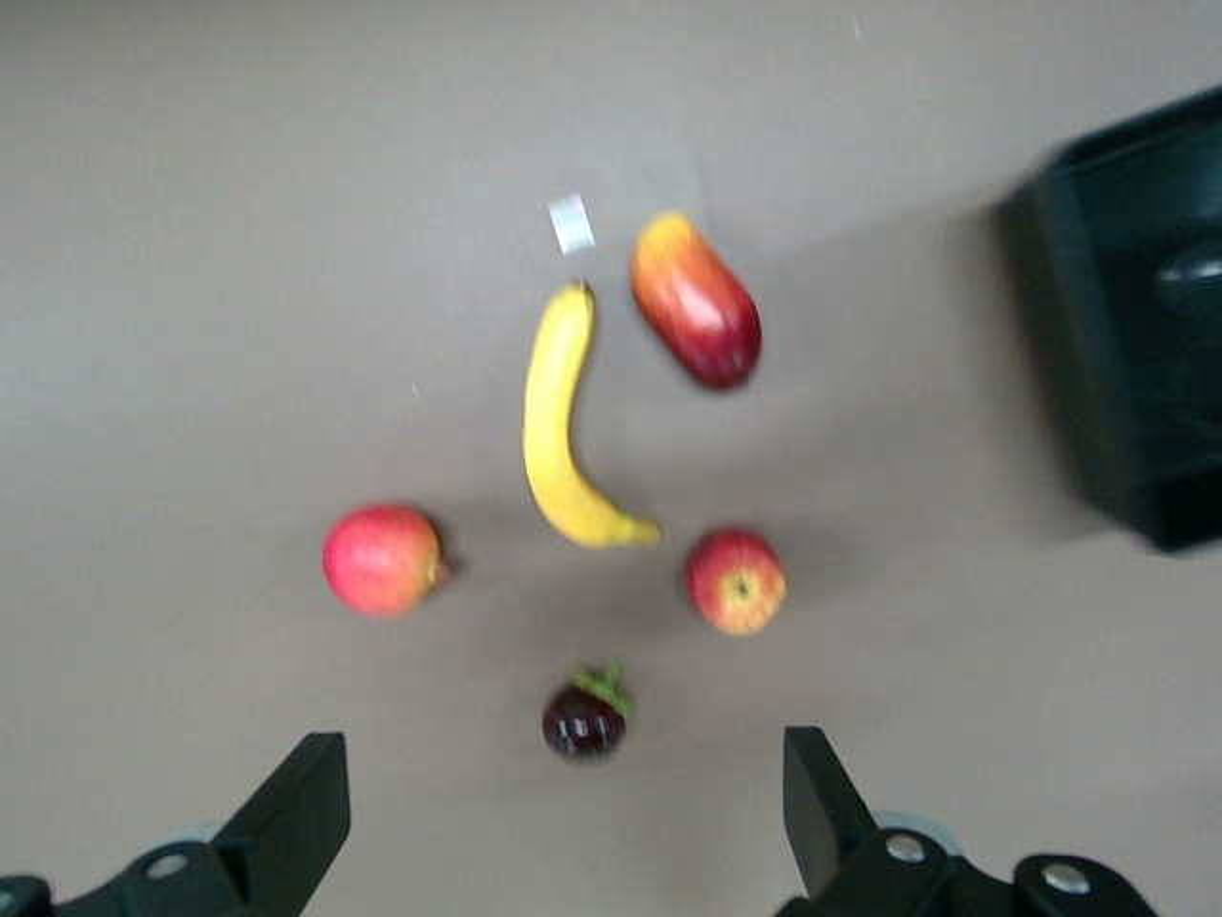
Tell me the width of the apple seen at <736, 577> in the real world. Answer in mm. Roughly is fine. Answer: 71
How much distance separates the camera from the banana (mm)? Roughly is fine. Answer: 516
